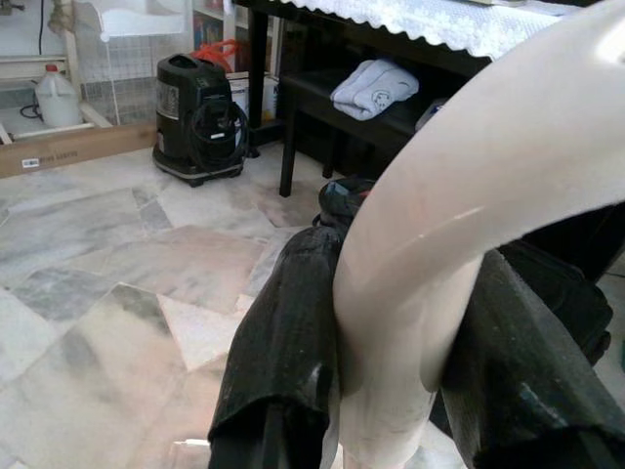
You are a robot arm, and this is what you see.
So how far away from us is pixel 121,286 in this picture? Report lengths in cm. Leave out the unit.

107.2

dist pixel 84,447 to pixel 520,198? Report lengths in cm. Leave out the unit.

93.8

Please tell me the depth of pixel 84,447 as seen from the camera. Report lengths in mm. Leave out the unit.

759

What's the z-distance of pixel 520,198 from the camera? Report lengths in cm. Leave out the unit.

6.5

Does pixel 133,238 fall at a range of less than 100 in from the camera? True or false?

true

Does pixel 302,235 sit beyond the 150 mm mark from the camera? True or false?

false

